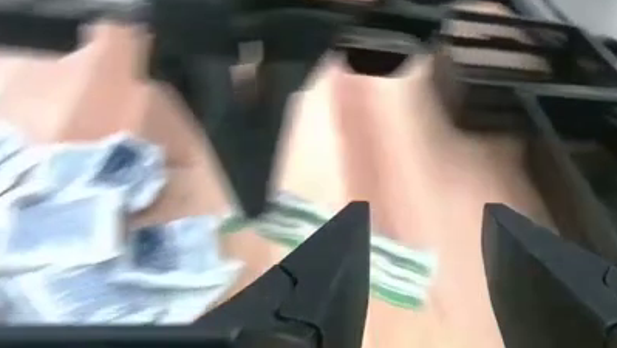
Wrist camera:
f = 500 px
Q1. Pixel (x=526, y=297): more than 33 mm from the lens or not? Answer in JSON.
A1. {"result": true}

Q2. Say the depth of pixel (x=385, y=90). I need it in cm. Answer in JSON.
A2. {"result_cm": 40.6}

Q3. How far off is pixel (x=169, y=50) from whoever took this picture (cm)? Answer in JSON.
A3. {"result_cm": 18.2}

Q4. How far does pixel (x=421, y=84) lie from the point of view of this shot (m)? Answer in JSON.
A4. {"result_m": 0.418}

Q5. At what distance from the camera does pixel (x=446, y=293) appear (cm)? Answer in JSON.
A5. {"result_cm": 27.5}

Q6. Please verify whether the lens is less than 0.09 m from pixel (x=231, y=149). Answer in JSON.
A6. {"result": false}

